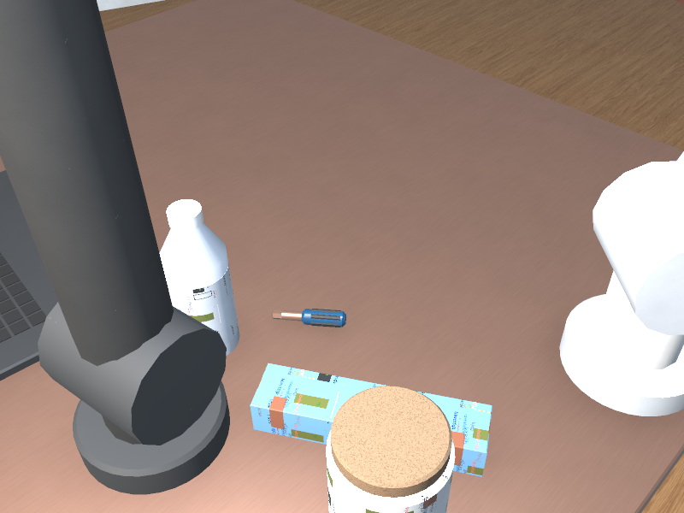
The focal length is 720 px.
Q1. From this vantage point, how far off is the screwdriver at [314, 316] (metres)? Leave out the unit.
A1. 0.727

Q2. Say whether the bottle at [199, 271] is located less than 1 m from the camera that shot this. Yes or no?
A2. yes

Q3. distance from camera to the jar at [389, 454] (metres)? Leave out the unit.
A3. 0.471

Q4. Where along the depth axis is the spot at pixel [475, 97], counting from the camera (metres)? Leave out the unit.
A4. 1.094

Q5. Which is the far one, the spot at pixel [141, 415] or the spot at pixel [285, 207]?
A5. spot at pixel [285, 207]

